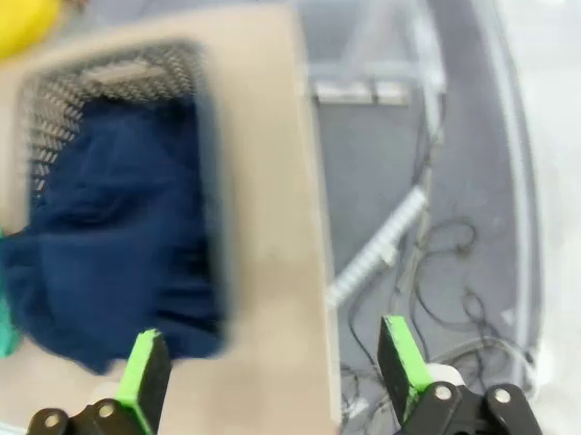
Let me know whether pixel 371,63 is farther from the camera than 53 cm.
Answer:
yep
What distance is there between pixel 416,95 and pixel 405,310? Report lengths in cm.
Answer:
About 82 cm.
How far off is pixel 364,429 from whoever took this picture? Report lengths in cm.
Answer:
The depth is 127 cm.
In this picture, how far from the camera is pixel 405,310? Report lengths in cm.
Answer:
About 132 cm from the camera.
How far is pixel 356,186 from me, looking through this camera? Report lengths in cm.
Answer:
Roughly 135 cm from the viewpoint.
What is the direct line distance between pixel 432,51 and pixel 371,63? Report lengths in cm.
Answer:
Straight line: 26 cm.
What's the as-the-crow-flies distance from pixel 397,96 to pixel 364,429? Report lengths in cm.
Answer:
Roughly 127 cm.
